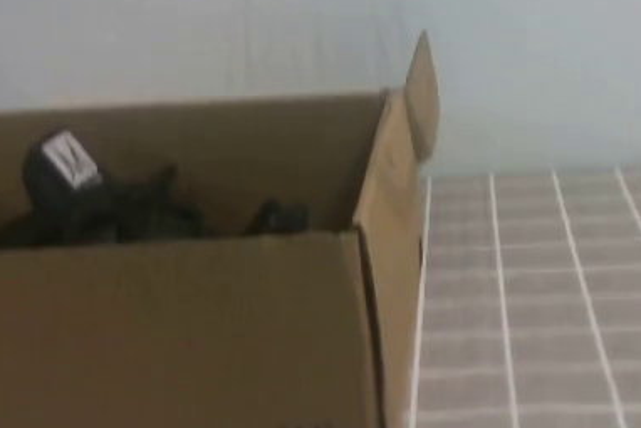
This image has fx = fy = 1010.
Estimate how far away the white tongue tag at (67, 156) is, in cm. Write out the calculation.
Actual size ≈ 3.1 cm
Edge pixels: (52, 137), (90, 184)
Size in the image = √((90 − 52)² + (184 − 137)²) = 60 px
Distance from the camera = focal length × actual size ÷ size in the image = 1010 × 3.1 ÷ 60 = 52.2 cm
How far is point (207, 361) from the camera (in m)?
0.405
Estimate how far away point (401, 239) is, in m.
0.514
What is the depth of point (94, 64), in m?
0.781
